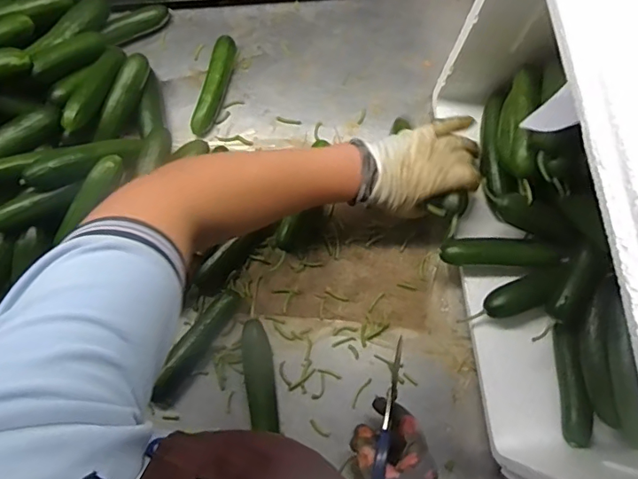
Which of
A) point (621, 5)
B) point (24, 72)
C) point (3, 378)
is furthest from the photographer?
point (24, 72)

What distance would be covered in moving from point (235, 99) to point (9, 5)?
280mm

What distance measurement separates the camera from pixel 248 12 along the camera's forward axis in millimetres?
658

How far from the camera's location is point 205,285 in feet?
1.835

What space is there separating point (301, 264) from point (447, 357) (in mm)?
191

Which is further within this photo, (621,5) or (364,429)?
(364,429)

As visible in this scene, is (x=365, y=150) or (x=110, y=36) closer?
(x=365, y=150)

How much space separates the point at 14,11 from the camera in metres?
0.583

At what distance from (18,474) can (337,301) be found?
39.6 cm

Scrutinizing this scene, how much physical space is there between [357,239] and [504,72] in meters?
0.241

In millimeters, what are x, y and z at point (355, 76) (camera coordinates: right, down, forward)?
(47, -206, 636)

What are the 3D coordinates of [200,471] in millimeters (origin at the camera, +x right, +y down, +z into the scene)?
(-64, 126, 272)

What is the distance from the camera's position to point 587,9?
32.5 centimetres

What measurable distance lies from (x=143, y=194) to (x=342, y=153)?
0.672 ft

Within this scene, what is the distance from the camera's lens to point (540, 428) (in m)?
0.503

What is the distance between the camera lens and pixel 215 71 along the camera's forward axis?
609 mm

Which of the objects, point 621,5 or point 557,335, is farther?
point 557,335

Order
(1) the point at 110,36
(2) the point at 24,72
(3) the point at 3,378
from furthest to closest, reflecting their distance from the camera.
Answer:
1. (1) the point at 110,36
2. (2) the point at 24,72
3. (3) the point at 3,378

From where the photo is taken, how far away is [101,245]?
304 mm

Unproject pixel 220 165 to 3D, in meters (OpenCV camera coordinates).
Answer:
(-0.079, -0.059, 0.401)

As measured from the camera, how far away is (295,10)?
659mm

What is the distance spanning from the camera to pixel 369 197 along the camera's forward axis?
0.500 metres

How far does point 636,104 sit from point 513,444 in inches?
13.86
